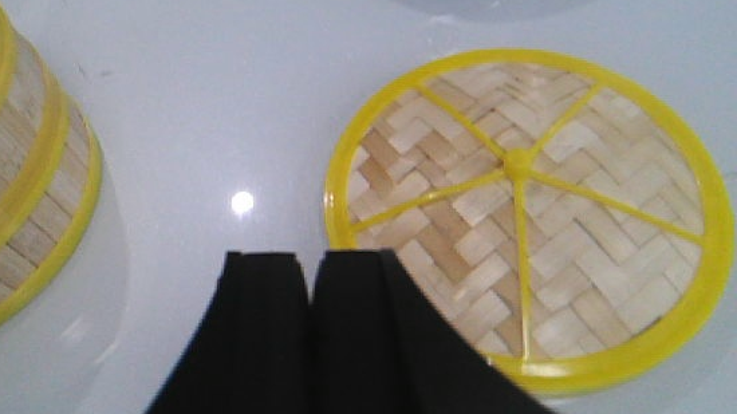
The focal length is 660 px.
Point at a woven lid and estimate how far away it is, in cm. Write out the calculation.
Location: (547, 201)
Endpoints: (382, 89), (701, 323)
Apparent size = sqrt((701 - 382)**2 + (323 - 89)**2) = 396 px
Physical size ~ 21.6 cm
Distance from the camera = focal length * physical size / apparent size = 660 * 21.6 / 396 = 36.0 cm
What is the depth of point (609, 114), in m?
0.393
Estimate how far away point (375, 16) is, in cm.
50.6
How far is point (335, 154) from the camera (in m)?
0.414
